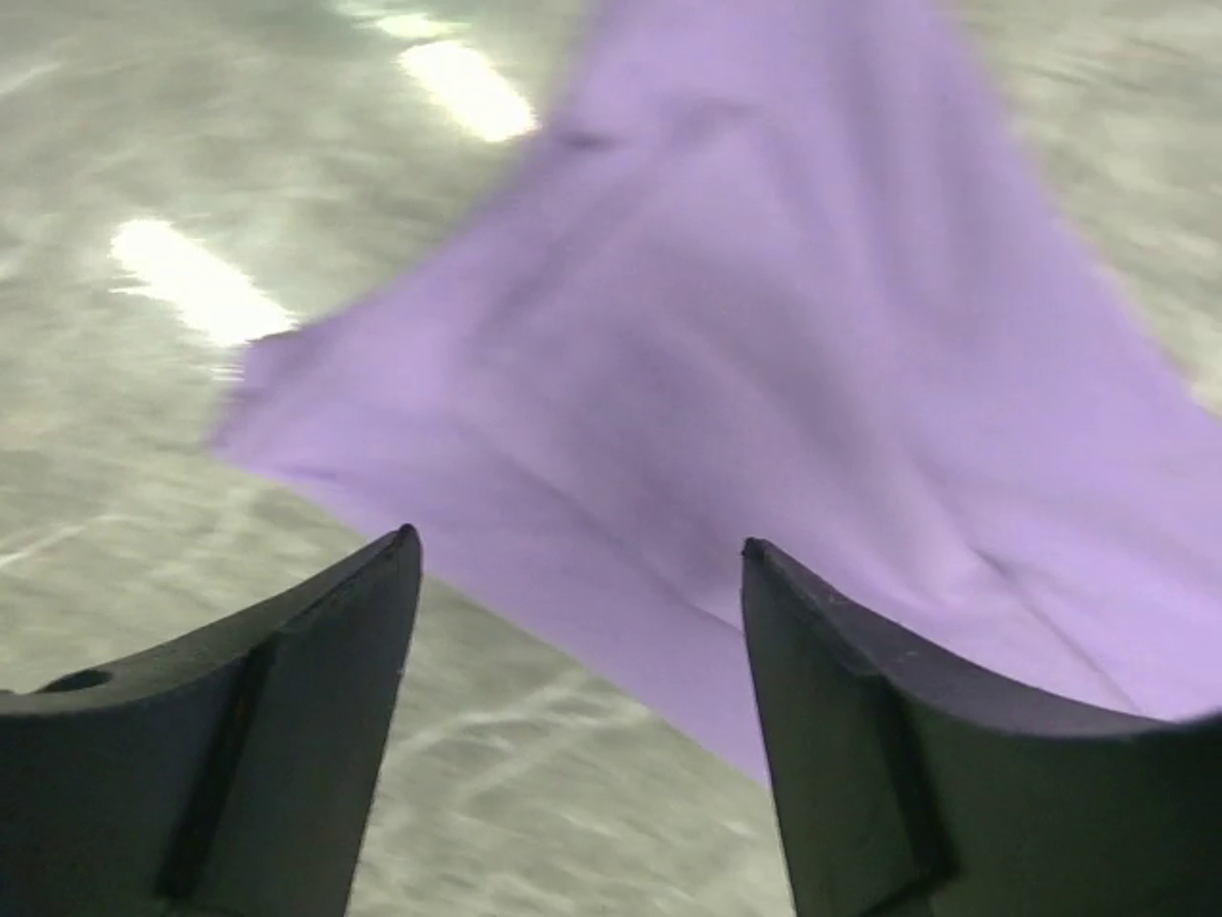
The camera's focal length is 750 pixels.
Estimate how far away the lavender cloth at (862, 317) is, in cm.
24.7
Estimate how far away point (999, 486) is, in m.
0.267
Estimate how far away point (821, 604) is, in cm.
10.6
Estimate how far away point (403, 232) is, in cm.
21.1
